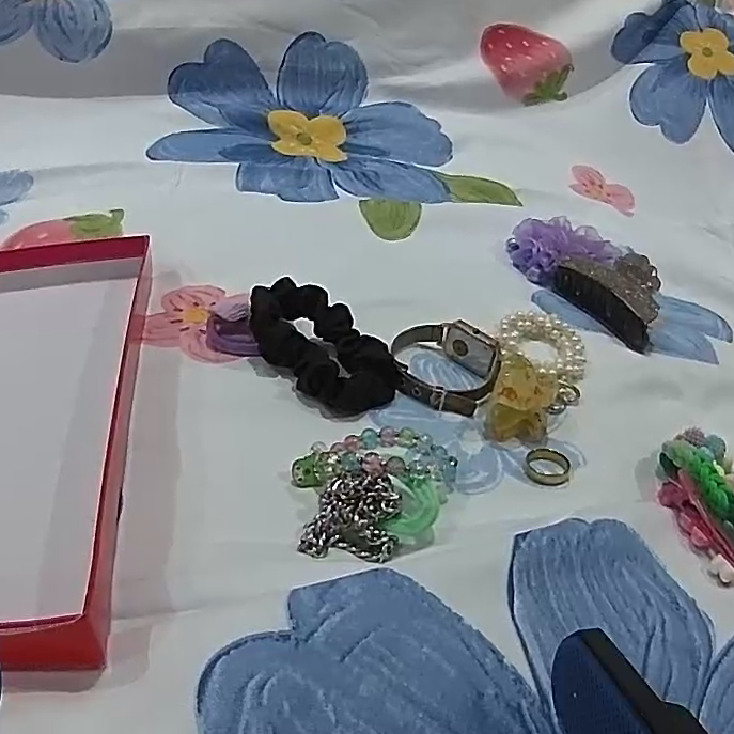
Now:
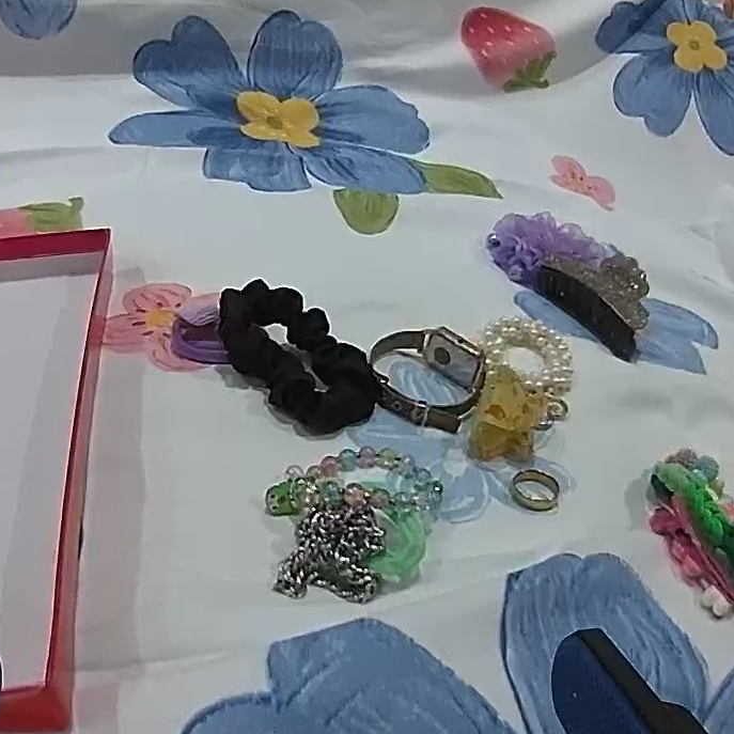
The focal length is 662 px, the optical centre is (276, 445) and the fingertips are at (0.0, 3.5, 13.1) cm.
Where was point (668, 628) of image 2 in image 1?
[674, 591]
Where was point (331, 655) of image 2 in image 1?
[347, 599]
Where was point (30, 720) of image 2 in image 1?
[67, 659]
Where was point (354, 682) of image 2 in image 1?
[367, 623]
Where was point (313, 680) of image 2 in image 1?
[330, 620]
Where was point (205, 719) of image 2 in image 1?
[229, 653]
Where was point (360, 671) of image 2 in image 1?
[374, 613]
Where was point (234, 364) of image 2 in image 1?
[264, 355]
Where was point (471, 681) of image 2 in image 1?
[479, 626]
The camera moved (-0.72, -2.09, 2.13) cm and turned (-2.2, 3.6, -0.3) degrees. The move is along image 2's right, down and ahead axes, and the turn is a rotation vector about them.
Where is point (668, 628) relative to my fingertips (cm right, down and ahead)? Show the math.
Same point in image 1: (674, 591)
Lens distortion: too large to triangulate
Depth ≈ 22.2 cm
Right of the camera ≈ 15.6 cm
Down from the camera ≈ 7.3 cm
From the fingertips = (right, down, depth) − fingertips = (15.6, 7.3, 22.2) − (0.0, 3.5, 13.1) = (15.6, 3.8, 9.1) cm
Would closing now pinch that exact spot? no
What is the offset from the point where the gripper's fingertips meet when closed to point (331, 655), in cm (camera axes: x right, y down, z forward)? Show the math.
Same point in image 1: (347, 599)
Lens distortion: small
Corrected for the turn = (347, 599) rotated by (2.2, -3.6, 0.3) degrees = (304, 572)
Disparity in y = 572 − 655 = -83 px
Pixels from centre = 572 − 445 = 127 px
Depth = (focal length × move down − pixels from centre × move ahead) / disparity = (662 × (-2.09) − 127 × 2.13) / (-83) = (-1383.58 − 270.51) / (-83) = -1654.09 / (-83) = 19.9 cm
Right of the camera ≈ 1.7 cm
Down from the camera ≈ 6.6 cm
From the fingertips = (right, down, depth) − fingertips = (1.7, 6.6, 19.9) − (0.0, 3.5, 13.1) = (1.7, 3.1, 6.8) cm
Would closing now pinch that exact spot? no
